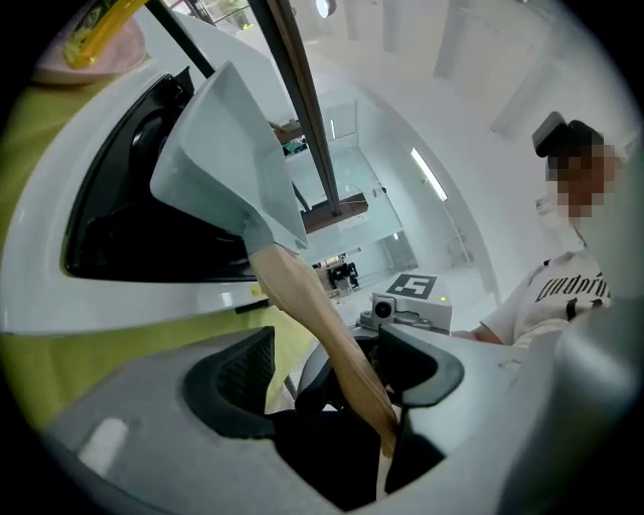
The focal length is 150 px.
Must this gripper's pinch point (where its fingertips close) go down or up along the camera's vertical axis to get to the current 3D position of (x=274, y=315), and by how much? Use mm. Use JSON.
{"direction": "down", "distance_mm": 82}

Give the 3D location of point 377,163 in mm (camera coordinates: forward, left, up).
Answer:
(3386, -1300, 2247)

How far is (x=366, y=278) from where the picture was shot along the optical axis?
618.6cm

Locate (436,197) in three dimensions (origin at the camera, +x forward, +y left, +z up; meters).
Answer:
(2.788, -2.408, 1.206)

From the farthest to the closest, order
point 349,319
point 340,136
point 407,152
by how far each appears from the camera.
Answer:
point 340,136
point 407,152
point 349,319

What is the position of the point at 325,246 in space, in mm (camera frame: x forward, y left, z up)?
(3505, 12, 133)

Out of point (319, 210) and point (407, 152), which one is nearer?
point (319, 210)

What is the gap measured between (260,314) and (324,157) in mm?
696

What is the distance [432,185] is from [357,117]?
2290 mm

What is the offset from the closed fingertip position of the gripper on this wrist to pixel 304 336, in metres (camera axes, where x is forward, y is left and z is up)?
(0.291, 0.070, -0.189)

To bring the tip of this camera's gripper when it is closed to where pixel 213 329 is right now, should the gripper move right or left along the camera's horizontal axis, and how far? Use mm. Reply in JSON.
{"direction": "left", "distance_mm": 146}

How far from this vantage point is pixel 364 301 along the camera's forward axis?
234.9 centimetres

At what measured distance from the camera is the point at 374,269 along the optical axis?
242.33 inches

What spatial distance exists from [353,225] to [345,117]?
2617mm

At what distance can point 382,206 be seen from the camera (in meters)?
3.33

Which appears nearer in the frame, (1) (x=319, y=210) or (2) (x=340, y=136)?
(1) (x=319, y=210)

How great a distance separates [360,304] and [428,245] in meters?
2.08

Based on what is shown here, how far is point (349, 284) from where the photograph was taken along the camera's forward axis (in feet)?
20.46

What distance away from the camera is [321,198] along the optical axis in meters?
3.66

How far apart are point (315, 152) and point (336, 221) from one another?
0.84 metres

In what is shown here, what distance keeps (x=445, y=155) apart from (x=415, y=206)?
201.6 cm

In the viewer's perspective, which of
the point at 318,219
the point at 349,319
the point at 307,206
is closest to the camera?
the point at 307,206

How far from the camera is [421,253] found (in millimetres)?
3022

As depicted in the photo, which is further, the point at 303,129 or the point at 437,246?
the point at 437,246

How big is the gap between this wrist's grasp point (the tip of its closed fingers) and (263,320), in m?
0.21

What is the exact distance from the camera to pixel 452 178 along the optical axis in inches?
45.50

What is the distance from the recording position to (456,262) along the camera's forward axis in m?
2.72
